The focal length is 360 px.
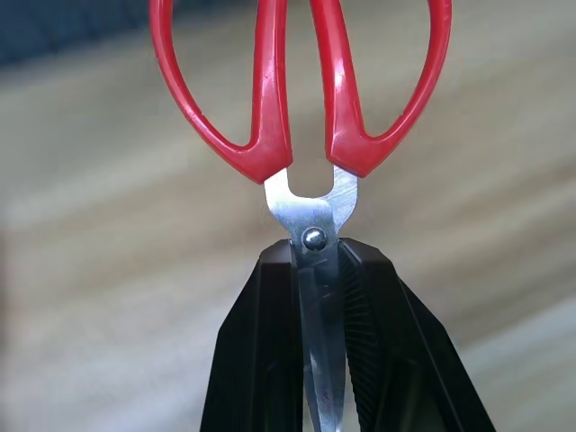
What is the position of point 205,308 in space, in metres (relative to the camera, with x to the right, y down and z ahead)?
(-0.038, 0.042, 0.162)

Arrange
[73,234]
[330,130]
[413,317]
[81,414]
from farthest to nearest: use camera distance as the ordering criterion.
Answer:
[73,234] > [81,414] > [330,130] > [413,317]

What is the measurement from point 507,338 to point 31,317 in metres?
0.214

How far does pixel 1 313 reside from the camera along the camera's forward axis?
163 mm

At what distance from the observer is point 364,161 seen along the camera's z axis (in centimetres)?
9.0

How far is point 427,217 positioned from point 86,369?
0.171 metres

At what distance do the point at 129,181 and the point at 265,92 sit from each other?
0.128 m

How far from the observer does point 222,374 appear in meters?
0.060

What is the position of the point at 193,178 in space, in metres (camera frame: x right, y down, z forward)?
(-0.049, -0.020, 0.185)

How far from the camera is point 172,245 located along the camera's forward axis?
17.3 cm

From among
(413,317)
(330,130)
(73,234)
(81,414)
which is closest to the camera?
(413,317)

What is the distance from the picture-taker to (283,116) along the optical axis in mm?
88

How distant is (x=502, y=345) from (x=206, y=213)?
0.148 m

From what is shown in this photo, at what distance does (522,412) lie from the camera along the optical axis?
141mm

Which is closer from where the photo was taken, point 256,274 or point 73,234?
point 256,274

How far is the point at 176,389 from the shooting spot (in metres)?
0.150

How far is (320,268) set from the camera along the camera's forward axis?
0.093m

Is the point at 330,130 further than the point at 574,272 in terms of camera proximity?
No

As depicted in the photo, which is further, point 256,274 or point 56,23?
point 56,23

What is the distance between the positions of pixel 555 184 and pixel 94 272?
234 millimetres

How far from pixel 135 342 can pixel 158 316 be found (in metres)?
0.015

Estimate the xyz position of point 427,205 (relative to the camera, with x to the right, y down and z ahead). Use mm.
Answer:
(68, -6, 174)

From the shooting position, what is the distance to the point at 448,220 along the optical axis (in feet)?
0.564
